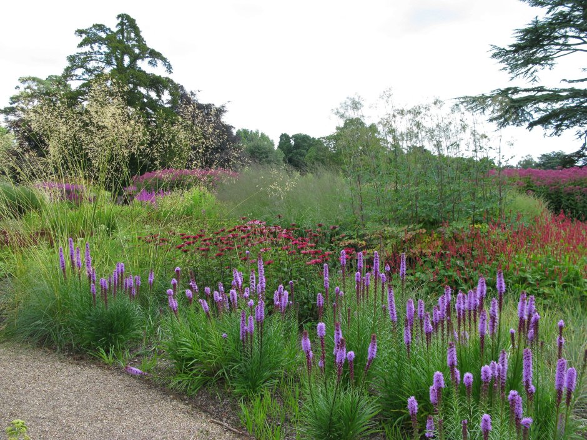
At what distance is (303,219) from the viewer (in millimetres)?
7703

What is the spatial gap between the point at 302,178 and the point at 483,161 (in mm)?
4729

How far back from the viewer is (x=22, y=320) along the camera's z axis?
413 centimetres

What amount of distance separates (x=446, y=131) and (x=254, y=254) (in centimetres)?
364

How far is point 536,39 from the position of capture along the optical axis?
18516mm

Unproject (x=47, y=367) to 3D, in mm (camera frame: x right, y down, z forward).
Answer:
(-2003, 1198, 3492)

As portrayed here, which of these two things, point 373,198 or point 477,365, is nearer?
point 477,365

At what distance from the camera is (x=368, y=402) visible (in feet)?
7.82

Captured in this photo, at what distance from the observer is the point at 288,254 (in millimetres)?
4383

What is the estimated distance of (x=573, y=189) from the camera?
41.2 feet

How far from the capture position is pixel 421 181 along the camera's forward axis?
6668mm

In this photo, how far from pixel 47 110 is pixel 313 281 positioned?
4695 millimetres

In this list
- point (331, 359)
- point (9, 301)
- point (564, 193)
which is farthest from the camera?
point (564, 193)

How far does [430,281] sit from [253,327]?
300 cm

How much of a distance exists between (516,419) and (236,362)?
1880 mm

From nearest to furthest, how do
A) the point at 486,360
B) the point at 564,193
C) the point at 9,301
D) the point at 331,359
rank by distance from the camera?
the point at 486,360 → the point at 331,359 → the point at 9,301 → the point at 564,193

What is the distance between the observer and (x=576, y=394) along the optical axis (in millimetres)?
2312

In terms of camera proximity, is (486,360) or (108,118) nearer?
(486,360)

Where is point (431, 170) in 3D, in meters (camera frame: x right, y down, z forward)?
(2.07, -0.74, 6.45)

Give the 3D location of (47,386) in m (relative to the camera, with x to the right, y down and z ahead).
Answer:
(-1.81, 1.22, 3.16)

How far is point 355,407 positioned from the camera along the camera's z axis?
84.8 inches

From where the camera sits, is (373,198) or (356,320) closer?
(356,320)

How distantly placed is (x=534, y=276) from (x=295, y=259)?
8.71ft
